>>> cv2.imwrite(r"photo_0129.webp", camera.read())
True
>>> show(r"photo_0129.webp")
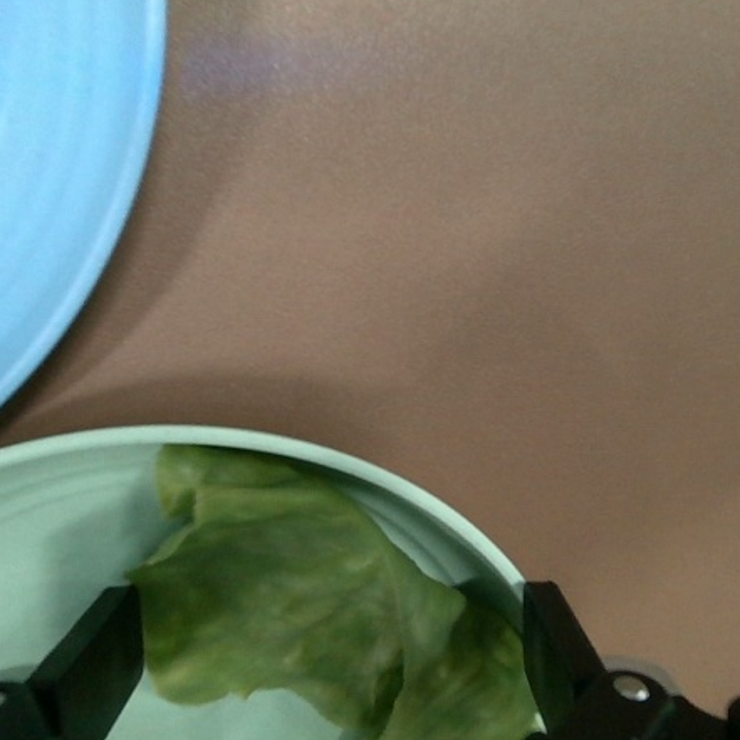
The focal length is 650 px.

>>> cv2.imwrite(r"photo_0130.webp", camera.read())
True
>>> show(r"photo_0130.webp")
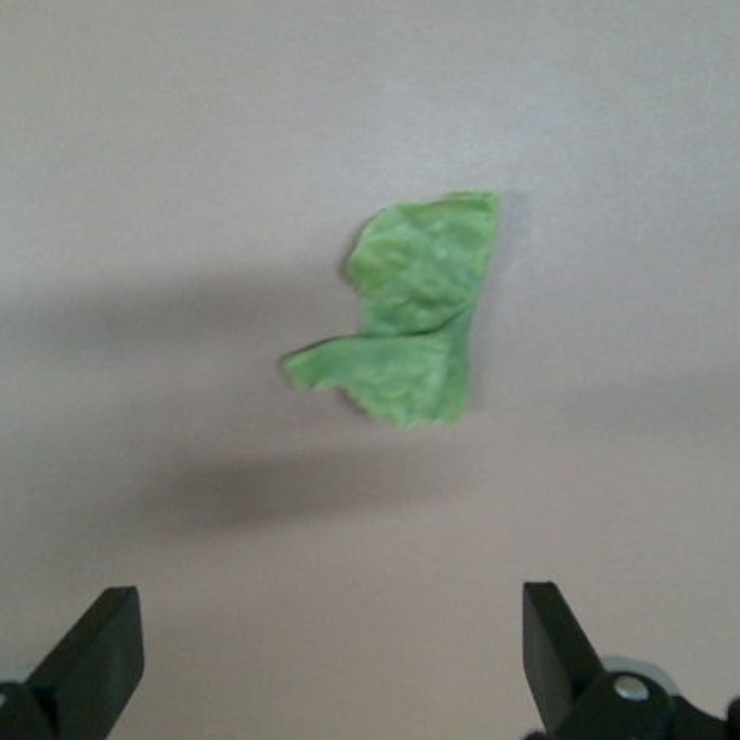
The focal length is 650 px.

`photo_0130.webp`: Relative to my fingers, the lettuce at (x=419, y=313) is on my right.
